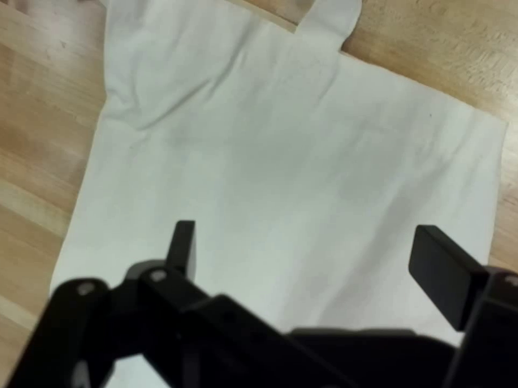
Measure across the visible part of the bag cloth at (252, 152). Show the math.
True size ≈ 21.8 cm
Endpoints: (98, 123), (496, 198)
Size in the image = √((496 - 98)² + (198 - 123)²) = 405 px
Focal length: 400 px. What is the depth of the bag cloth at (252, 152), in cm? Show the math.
Distance from the camera = focal length · true size / size in the image = 400 · 21.8 / 405 = 21.5 cm
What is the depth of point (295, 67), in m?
0.211
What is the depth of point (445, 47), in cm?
20.4
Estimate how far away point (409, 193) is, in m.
0.201
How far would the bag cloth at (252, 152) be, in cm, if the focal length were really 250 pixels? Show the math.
Distance from the camera = focal length · true size / size in the image = 250 · 21.8 / 405 = 13.5 cm
